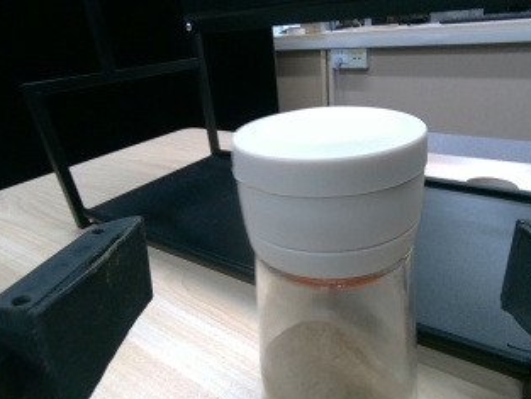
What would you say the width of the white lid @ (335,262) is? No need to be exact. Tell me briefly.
The real-world width of the white lid @ (335,262) is close to 5 cm.
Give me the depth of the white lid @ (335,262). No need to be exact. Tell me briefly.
The camera sees the white lid @ (335,262) at a depth of 10 cm.
